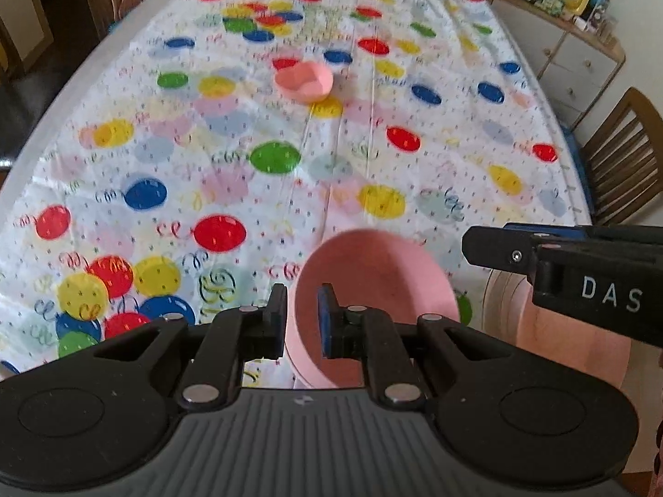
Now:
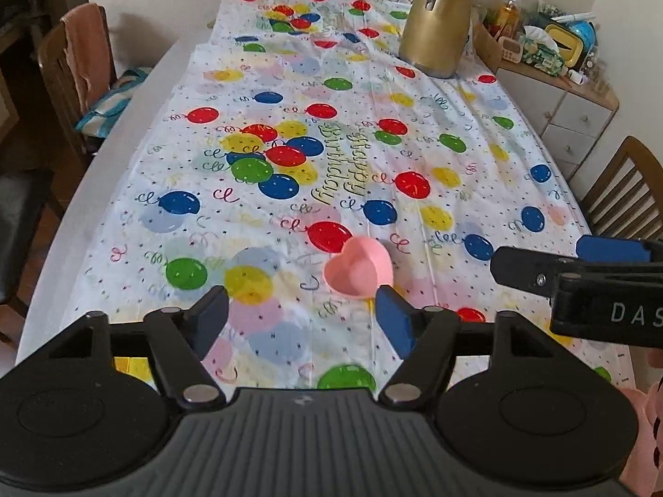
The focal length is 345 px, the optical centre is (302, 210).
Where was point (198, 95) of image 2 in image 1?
out of view
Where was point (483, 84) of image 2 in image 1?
[471, 2]
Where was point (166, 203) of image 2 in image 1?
[169, 43]
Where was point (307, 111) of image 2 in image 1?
out of view
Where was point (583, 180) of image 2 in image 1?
[587, 128]
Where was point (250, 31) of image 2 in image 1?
out of view
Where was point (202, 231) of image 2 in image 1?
[192, 58]
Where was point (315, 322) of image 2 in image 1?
[262, 112]
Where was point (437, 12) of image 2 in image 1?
out of view
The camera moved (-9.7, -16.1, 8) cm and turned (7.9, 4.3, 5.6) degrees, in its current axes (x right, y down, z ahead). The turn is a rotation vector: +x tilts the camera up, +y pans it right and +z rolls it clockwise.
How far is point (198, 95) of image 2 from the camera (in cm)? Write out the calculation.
Same point in image 1: out of view, so can't triangulate
Depth by eye ≈ 53.1 cm
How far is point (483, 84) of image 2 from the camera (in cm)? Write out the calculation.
Same point in image 1: (471, 2)
Lens distortion: too large to triangulate
Depth by eye ≈ 66.5 cm
